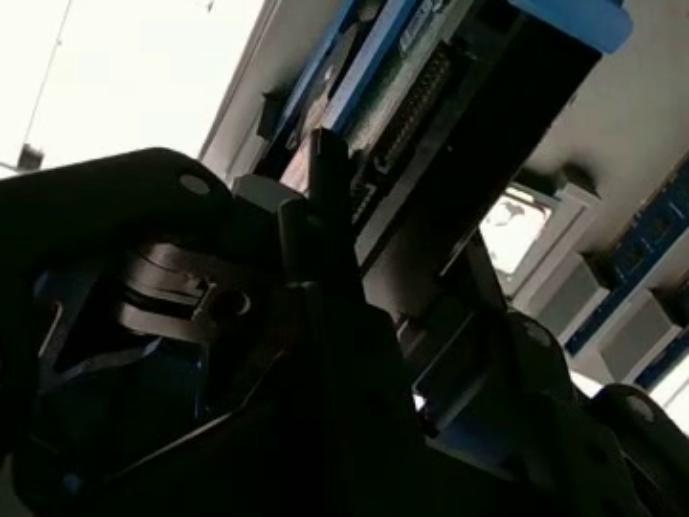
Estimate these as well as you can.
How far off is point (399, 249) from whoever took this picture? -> approximately 13.2 cm
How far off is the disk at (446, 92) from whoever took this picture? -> approximately 12.5 cm
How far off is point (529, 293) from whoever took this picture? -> approximately 30.3 cm
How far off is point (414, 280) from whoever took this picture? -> approximately 13.5 cm
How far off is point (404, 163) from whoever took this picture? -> approximately 13.1 cm
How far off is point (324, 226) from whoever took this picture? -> approximately 11.7 cm
